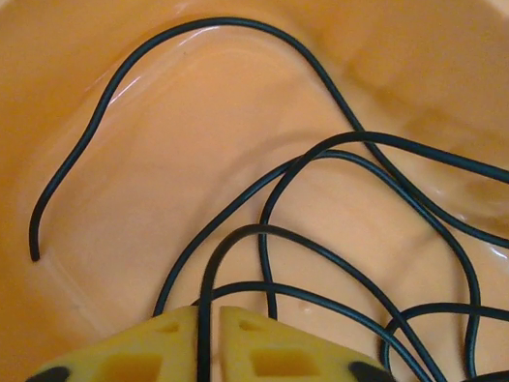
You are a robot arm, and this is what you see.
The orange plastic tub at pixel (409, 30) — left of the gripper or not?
No.
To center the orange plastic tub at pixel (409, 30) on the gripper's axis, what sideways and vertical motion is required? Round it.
0.06 m right; 0.06 m up.
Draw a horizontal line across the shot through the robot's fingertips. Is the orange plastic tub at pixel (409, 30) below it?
No.
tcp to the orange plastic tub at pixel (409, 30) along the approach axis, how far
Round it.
0.05 m.
